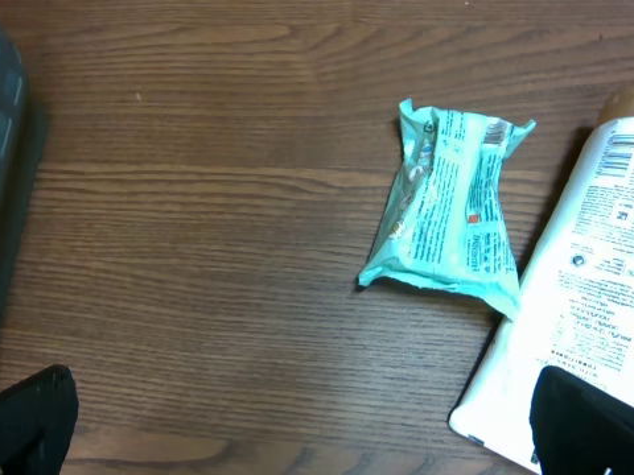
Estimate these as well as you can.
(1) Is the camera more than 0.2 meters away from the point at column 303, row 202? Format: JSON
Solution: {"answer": true}
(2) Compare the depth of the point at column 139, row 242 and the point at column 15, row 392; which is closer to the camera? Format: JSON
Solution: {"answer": "point at column 15, row 392"}
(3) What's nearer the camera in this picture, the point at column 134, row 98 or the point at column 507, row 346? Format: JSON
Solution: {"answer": "point at column 507, row 346"}
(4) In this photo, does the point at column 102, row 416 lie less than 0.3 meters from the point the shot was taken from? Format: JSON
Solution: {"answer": true}
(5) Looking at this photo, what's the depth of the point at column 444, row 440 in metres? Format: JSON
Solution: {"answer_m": 0.218}
